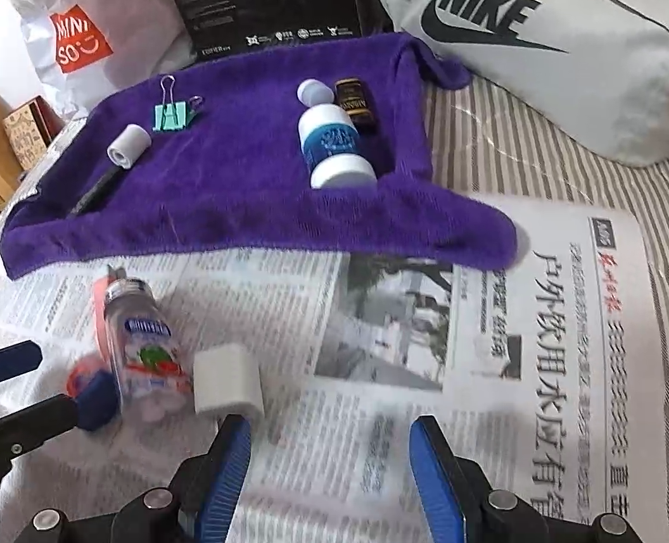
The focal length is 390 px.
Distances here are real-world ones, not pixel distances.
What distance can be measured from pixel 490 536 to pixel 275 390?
132 mm

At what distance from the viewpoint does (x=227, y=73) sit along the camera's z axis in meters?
0.340

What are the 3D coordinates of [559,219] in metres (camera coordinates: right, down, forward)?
(0.129, -0.034, 0.197)

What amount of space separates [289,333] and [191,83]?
11.97 inches

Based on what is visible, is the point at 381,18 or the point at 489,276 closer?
the point at 489,276

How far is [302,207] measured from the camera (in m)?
0.198

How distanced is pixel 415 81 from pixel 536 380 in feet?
0.692

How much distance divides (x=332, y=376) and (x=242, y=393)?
0.143 ft

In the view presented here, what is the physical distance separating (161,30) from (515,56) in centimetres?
39.7

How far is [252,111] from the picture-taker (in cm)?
31.8

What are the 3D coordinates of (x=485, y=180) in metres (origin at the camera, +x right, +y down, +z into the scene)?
(0.096, -0.061, 0.232)

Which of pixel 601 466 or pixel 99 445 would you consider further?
pixel 99 445

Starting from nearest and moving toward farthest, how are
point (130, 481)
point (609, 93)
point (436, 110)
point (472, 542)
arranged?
1. point (472, 542)
2. point (130, 481)
3. point (609, 93)
4. point (436, 110)

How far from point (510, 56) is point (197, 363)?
29.8 cm

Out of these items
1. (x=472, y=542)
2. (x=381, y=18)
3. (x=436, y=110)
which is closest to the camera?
(x=472, y=542)

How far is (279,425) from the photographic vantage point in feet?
0.543

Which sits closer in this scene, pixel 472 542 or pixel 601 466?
pixel 472 542

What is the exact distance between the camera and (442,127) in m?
0.271

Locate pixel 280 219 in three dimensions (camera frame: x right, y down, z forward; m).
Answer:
(-0.028, -0.028, 0.206)

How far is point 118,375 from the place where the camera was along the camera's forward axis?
0.162 meters

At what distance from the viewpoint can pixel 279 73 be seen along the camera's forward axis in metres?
0.332

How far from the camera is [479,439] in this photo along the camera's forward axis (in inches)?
5.75

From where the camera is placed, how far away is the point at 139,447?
0.166m
